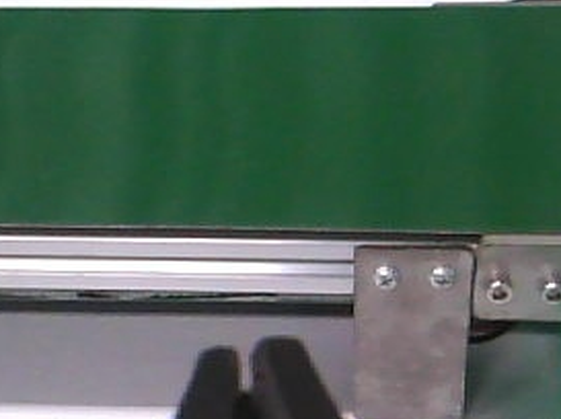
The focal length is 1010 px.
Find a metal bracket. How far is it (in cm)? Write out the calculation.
Pixel: (409, 288)
Opposite edges: (356, 334), (467, 334)
Span in pixels = 467 - 356 = 111 px
True span ≈ 3.3 cm
Depth = focal length × true span / span in pixels = 1010 × 3.3 / 111 = 30.0 cm
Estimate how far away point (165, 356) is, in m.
0.353
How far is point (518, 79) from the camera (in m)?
0.364
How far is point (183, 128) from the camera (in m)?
0.343
